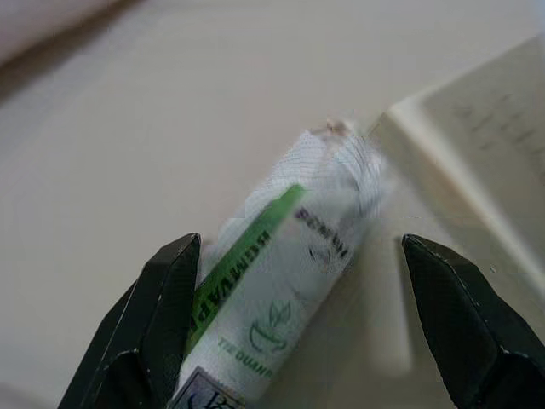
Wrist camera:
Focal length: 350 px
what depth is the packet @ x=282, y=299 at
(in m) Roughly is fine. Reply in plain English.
Depth: 0.10 meters.

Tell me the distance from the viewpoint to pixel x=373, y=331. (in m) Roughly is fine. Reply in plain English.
Maybe 0.11 meters.

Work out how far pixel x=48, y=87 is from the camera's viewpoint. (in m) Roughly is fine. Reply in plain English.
It's 0.18 meters away.

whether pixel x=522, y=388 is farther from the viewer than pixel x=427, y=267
Nope.

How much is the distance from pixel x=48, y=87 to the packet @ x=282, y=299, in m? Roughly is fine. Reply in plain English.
They're about 0.17 meters apart.

